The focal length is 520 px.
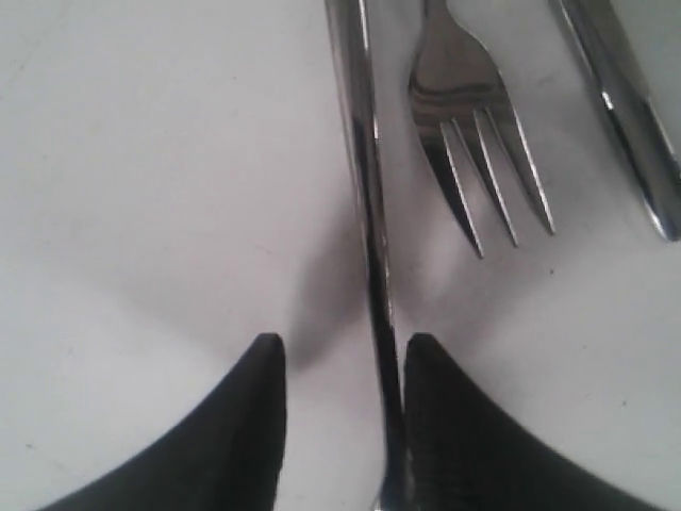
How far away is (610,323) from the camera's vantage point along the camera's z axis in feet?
0.424

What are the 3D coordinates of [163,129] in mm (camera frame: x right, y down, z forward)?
(-41, -24, 122)

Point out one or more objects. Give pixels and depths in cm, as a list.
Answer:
- fork (480,159): 12.4 cm
- spoon (367,213): 12.5 cm

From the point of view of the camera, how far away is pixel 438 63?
12.1 cm

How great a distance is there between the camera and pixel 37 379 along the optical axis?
12.7 centimetres

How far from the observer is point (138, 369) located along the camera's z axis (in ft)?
0.417

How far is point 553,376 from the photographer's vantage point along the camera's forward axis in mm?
130

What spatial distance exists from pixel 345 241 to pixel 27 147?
7.6cm

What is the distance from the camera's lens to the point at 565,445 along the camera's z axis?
0.133m

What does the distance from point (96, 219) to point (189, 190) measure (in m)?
0.023

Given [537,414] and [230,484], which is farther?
[537,414]

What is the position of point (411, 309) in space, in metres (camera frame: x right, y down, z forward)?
(0.018, 0.019, 0.128)

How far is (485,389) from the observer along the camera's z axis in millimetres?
131

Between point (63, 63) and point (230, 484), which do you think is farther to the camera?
point (63, 63)

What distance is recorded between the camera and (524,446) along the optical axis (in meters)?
0.074

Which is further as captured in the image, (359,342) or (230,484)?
(359,342)

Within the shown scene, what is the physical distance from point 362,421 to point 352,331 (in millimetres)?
23

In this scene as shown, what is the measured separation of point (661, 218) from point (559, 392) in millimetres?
48
